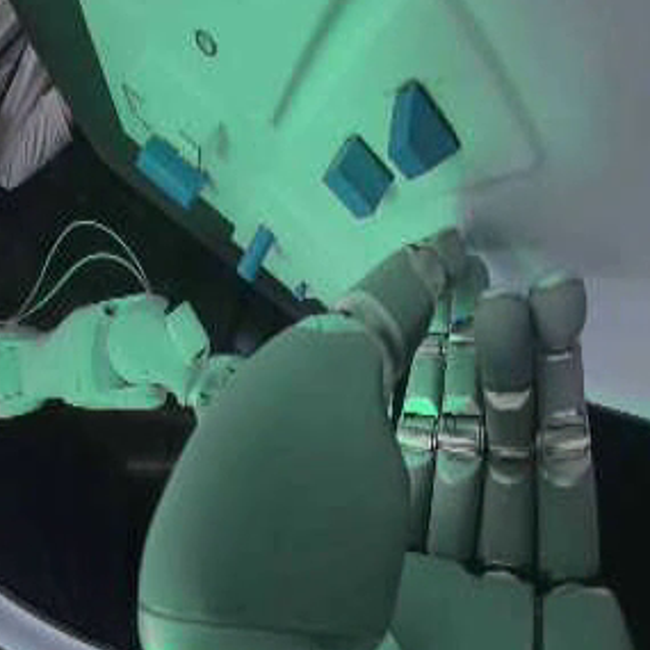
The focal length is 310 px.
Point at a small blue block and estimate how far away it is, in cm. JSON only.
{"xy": [420, 140], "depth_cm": 7.7}
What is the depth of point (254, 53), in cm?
9.0
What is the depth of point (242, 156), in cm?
17.1
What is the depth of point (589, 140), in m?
0.063
